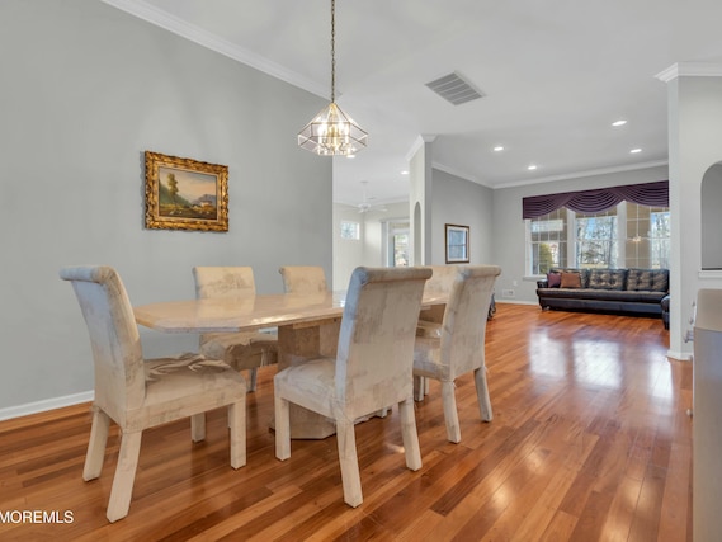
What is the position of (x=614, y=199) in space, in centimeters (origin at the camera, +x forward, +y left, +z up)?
(721, -486, 136)

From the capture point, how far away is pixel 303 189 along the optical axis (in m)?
3.82

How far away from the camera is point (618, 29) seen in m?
3.07

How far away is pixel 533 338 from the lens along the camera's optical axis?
471cm

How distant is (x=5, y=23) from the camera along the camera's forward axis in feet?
7.16

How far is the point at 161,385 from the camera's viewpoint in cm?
148

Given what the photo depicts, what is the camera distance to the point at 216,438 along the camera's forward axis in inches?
78.9

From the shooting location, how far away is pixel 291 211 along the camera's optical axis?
146 inches

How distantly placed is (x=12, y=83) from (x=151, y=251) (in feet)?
4.15

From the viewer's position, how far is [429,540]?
4.19 feet

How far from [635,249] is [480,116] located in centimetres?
477

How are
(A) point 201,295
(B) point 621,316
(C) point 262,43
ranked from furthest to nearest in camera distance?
(B) point 621,316 → (C) point 262,43 → (A) point 201,295

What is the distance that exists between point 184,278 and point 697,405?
3.06 meters

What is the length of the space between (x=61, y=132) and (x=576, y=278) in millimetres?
7826

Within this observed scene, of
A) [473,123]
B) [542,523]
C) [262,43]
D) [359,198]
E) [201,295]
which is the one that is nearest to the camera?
[542,523]

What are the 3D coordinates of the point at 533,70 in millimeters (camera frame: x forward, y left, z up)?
(3641, -1675, 1952)

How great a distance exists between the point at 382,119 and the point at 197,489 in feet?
14.7

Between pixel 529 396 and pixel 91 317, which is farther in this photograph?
pixel 529 396

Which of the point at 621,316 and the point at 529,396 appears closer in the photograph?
the point at 529,396

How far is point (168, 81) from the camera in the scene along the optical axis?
284 centimetres

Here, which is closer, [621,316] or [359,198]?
[621,316]

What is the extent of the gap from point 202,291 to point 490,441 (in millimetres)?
1969

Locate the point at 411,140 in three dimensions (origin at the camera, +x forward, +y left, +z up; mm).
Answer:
(5606, -759, 1975)
